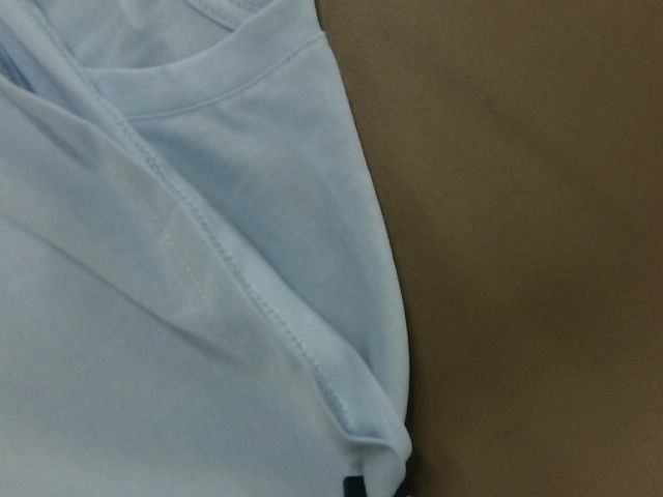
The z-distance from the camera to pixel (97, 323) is 17 centimeters.
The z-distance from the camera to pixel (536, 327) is 15 centimeters.
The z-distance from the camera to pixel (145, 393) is 17 centimeters.
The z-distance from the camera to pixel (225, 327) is 16 centimeters.
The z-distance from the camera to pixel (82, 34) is 17 centimeters.
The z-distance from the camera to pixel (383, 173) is 16 centimeters.
